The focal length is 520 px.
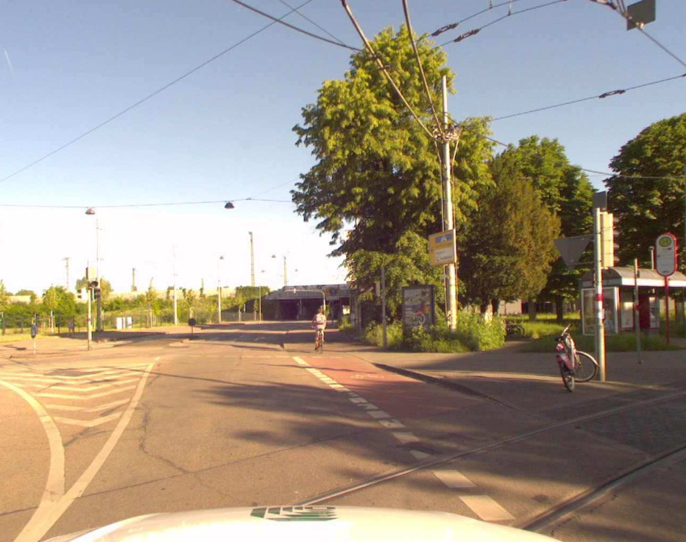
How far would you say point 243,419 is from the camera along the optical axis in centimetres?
718

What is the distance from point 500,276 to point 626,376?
607 inches

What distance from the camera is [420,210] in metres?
25.1

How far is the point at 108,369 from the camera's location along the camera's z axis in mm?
13499

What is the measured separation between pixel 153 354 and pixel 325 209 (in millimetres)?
10478

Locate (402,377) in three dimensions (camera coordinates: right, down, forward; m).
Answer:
(1.33, 2.56, 12.65)

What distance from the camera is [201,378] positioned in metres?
11.8

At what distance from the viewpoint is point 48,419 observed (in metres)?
7.16

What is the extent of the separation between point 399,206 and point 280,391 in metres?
16.3

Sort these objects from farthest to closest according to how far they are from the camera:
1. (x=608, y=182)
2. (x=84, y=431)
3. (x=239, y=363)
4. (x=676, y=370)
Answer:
(x=608, y=182) > (x=239, y=363) > (x=676, y=370) > (x=84, y=431)

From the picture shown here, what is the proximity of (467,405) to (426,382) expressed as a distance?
130 inches

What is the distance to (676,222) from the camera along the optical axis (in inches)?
1336

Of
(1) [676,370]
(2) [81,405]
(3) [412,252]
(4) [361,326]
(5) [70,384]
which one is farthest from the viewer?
(4) [361,326]

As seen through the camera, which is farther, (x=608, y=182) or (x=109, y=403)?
(x=608, y=182)

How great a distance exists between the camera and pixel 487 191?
28054 mm

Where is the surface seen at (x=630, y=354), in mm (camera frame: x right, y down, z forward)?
(8139, 2437, 15859)

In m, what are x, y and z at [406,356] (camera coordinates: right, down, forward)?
(2.15, 3.05, 18.79)

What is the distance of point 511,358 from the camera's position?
16108 mm

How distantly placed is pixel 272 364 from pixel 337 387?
5830 mm

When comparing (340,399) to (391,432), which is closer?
(391,432)

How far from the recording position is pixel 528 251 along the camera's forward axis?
87.3 feet

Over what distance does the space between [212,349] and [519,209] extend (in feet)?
53.6

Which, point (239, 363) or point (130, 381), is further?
point (239, 363)
